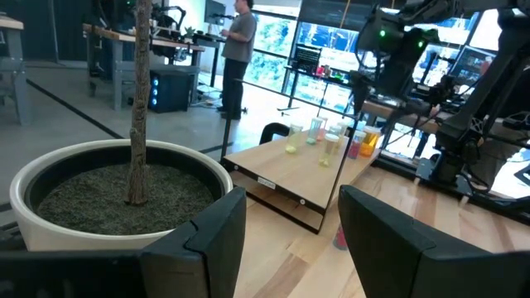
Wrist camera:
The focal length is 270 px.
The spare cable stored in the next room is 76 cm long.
I need to know whether the potted plant at (116, 191) is less than 3 inches from the hand's fingertips. True or false?
Answer:
False
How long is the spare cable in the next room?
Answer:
The spare cable is 76 cm long.
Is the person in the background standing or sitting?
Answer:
Standing
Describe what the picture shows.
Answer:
A dark gripper is in front of a large white pot with a thin trunk and a low wooden stand holding colourful containers, with a robot arm on the right and a person standing in the background.
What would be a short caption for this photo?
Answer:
Robot workspace beside a potted plant
